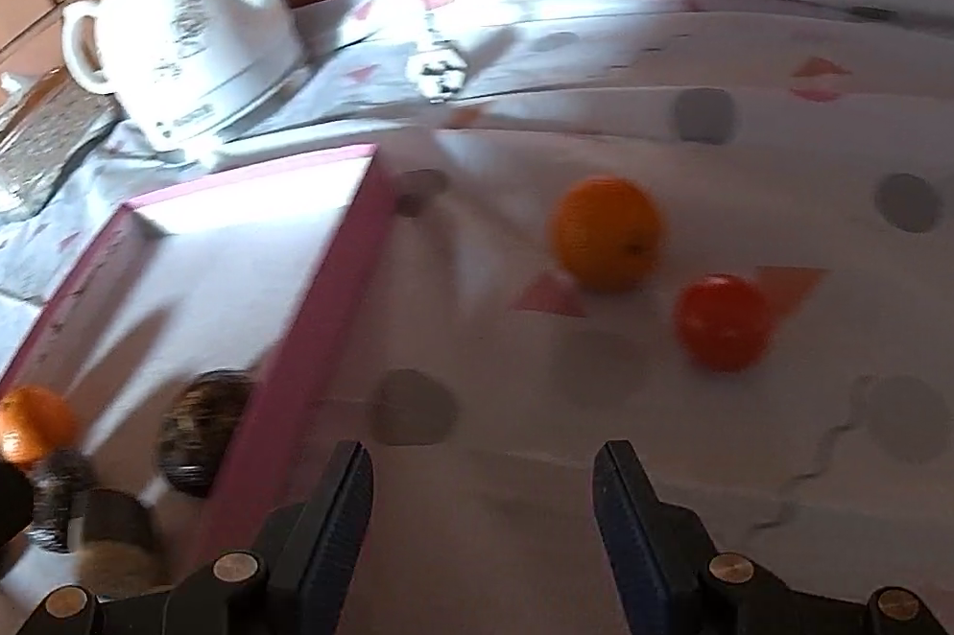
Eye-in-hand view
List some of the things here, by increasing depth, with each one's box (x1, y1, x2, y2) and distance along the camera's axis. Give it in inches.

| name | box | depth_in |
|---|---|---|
| red tomato | [674, 274, 775, 371] | 6.5 |
| dark brown round object | [155, 369, 254, 497] | 6.7 |
| orange fruit | [549, 176, 663, 293] | 7.6 |

